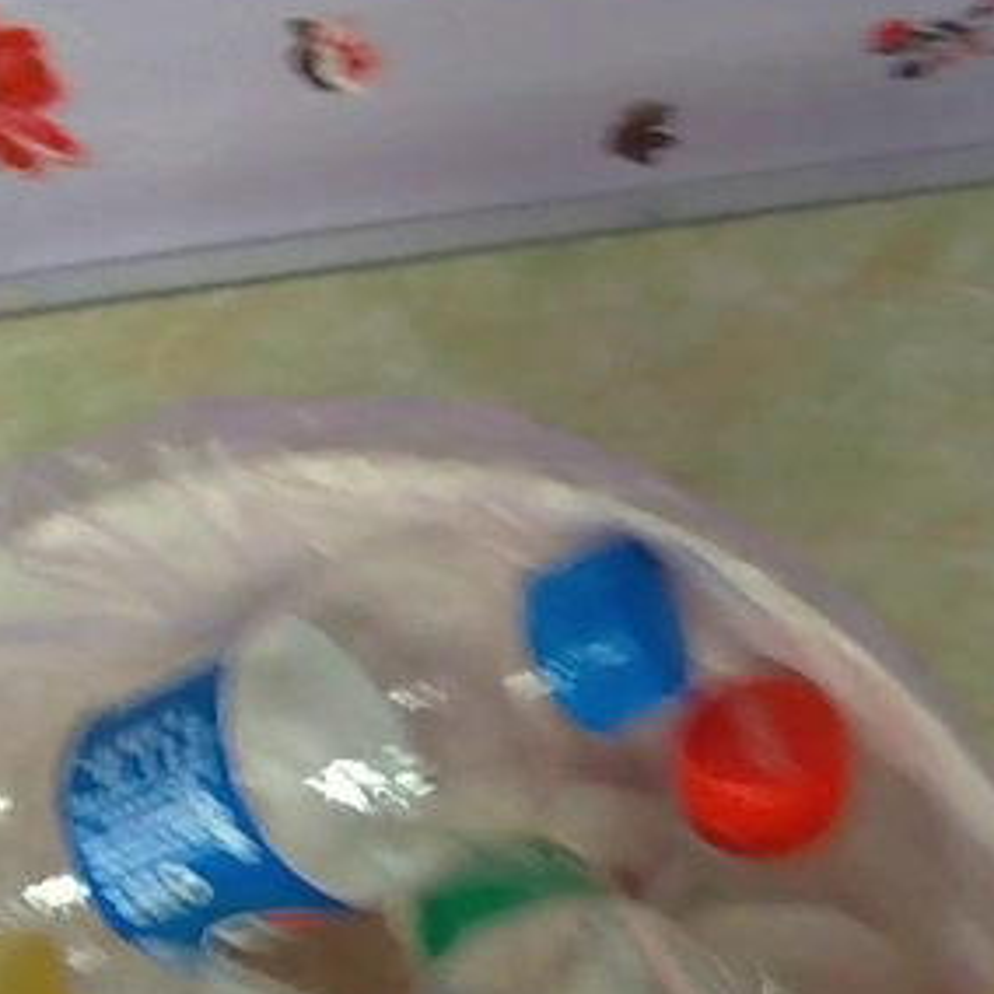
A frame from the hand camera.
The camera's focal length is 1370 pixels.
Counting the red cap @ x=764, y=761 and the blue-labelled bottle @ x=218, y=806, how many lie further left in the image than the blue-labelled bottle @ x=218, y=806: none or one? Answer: None
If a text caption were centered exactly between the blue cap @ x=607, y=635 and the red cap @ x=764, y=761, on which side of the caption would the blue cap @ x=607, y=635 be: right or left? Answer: Left
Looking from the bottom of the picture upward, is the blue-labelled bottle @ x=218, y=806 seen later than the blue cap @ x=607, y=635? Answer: No
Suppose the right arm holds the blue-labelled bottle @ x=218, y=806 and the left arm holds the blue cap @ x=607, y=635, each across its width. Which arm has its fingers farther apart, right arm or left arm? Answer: Right arm
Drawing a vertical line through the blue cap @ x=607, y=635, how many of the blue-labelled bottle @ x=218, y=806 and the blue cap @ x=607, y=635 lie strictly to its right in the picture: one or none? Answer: None
